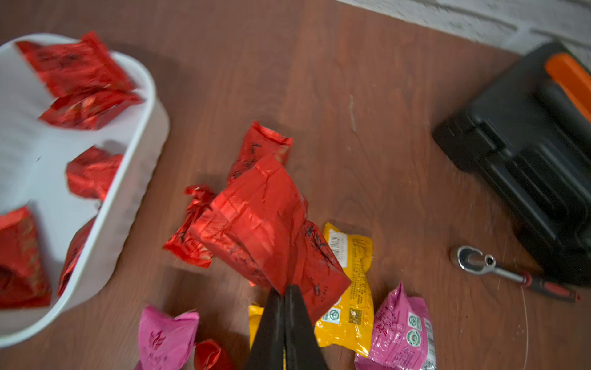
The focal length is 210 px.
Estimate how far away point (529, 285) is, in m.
0.243
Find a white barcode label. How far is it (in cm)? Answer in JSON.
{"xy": [337, 238], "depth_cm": 22.6}
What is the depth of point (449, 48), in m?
0.345
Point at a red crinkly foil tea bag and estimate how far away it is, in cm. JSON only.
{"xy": [255, 229], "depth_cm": 8.2}
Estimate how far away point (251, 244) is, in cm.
8.1
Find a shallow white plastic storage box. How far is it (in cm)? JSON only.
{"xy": [62, 143], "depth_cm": 24.3}
